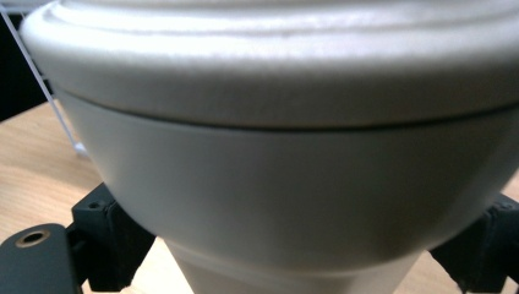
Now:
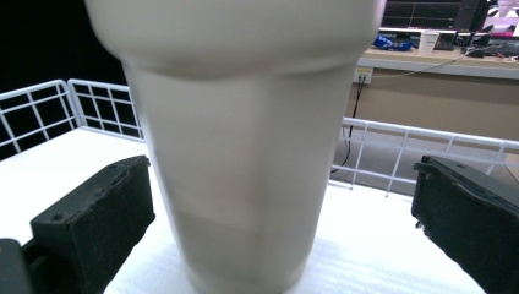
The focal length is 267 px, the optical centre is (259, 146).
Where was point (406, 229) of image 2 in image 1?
out of view
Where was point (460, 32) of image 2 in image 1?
out of view
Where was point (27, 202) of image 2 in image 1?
out of view
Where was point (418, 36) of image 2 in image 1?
out of view
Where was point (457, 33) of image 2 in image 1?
out of view
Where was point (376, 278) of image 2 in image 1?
out of view
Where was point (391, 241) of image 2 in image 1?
out of view
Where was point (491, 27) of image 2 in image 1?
out of view
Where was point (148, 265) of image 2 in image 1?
out of view
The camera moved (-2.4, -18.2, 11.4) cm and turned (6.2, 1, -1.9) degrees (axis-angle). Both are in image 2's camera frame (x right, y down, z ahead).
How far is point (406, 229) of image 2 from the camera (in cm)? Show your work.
In image 1: out of view, so can't triangulate
Depth ≈ 16.1 cm
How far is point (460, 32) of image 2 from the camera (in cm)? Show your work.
In image 1: out of view, so can't triangulate
Depth ≈ 142.8 cm
